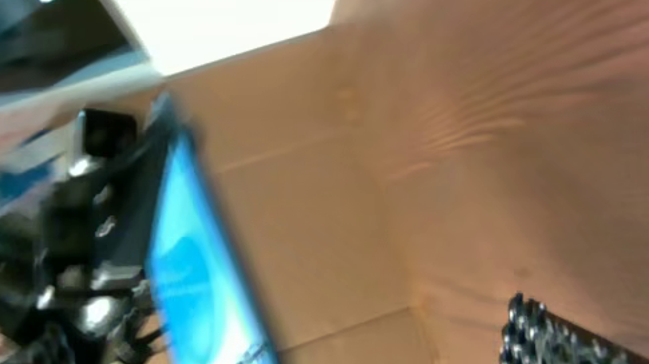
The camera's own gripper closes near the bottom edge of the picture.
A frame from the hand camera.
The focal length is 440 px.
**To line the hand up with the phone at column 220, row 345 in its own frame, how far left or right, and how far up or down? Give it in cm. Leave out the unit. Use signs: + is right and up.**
-1.9, -3.8

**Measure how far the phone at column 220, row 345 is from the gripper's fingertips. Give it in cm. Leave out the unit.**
6.1

